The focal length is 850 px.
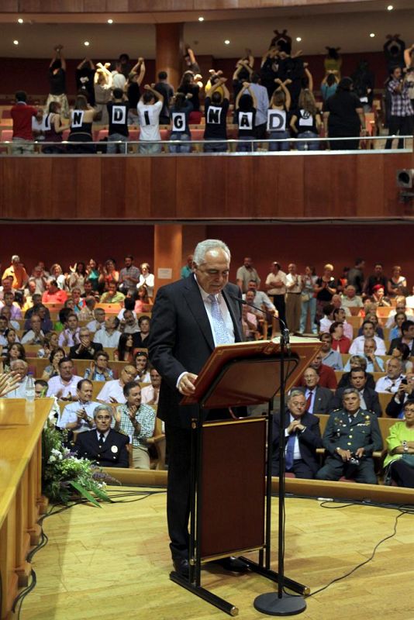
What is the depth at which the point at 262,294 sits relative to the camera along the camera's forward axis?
9.62 metres

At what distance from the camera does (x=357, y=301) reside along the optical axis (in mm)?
10242

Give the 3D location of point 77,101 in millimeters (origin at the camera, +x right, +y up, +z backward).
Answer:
(-1570, 2526, -10250)

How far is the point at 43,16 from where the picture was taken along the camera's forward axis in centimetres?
1212

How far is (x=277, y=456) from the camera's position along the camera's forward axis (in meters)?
5.14

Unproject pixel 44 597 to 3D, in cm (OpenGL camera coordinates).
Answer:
(-59, -105, -310)

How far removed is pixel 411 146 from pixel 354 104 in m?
0.78

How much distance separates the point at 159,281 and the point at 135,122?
217 centimetres

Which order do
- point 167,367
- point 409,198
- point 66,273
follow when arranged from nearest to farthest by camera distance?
point 167,367
point 409,198
point 66,273

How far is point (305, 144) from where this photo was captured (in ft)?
31.8

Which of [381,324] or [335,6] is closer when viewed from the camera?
[381,324]

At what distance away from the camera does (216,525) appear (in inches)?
126

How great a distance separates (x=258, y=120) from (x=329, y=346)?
3.32 metres

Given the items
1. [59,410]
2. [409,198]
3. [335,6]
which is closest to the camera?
[59,410]

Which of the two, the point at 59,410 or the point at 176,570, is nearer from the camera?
the point at 176,570

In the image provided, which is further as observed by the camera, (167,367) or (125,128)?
(125,128)

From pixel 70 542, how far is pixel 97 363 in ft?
12.0

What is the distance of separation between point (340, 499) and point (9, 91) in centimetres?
1381

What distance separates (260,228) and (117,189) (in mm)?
5279

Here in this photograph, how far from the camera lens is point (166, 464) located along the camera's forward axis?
546 centimetres

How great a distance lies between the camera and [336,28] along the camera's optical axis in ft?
45.3

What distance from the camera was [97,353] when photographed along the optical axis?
7402mm

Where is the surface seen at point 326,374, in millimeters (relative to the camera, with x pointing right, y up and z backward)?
(971, -525, -6875)
